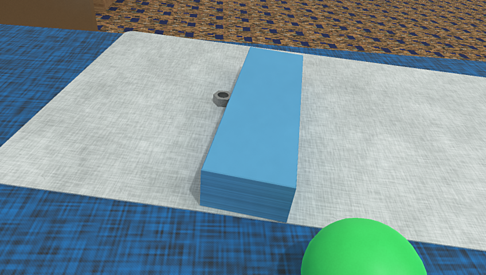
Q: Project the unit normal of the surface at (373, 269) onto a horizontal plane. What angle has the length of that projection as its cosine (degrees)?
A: 67 degrees
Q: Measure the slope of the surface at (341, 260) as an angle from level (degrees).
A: 37 degrees
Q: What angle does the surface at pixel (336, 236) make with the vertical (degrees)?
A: 53 degrees
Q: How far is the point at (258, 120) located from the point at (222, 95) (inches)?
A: 4 inches
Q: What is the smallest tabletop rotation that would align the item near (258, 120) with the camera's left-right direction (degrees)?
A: 80 degrees
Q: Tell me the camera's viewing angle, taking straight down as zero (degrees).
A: 53 degrees
